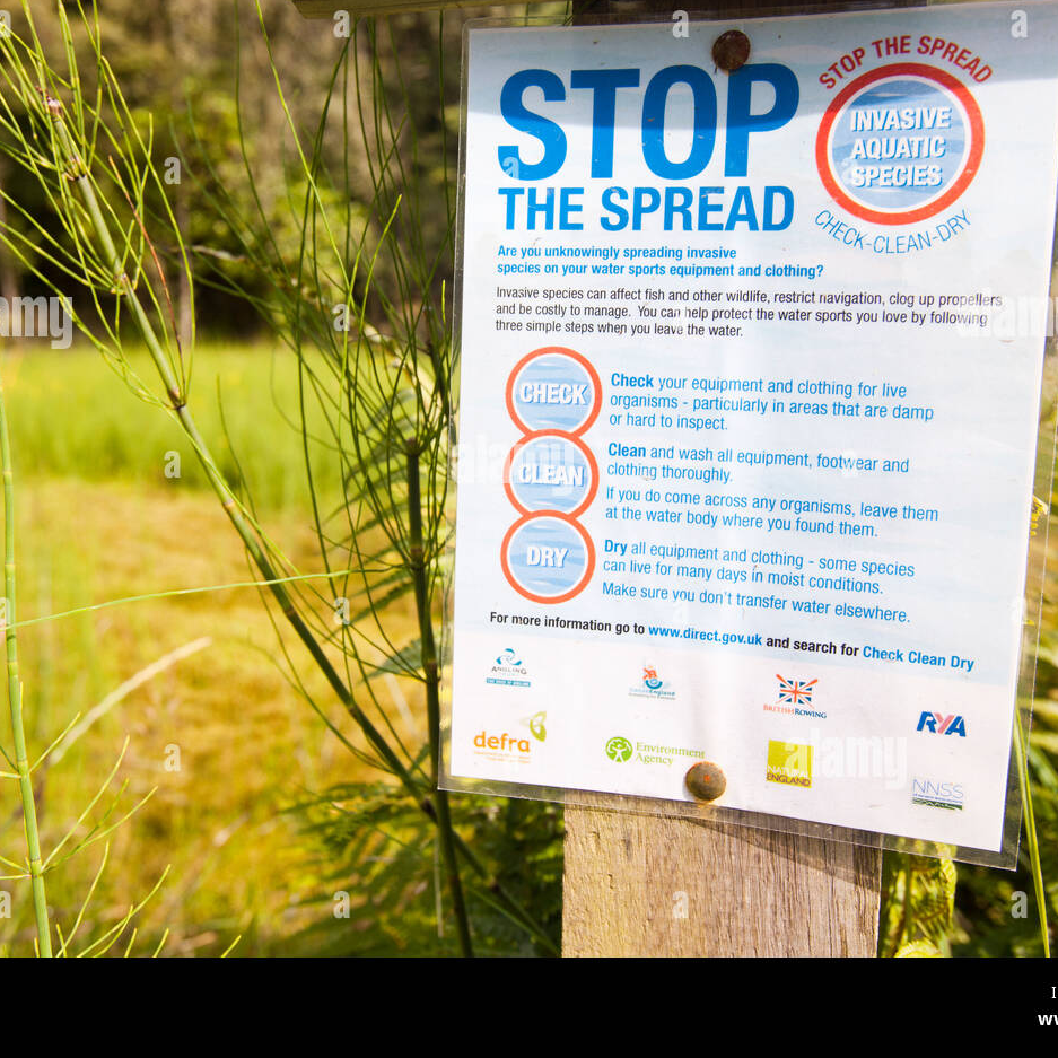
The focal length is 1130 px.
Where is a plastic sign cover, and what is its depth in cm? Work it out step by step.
Pixel: (758, 409)
Edges: (723, 803), (787, 22)
Size in the image = √((787 - 723)² + (803 - 22)²) = 784 px
Real size ≈ 29.5 cm
Distance from the camera = focal length × real size / size in the image = 1130 × 29.5 / 784 = 42.5 cm
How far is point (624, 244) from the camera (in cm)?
43.2
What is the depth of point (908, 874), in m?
0.52
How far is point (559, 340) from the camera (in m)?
0.44
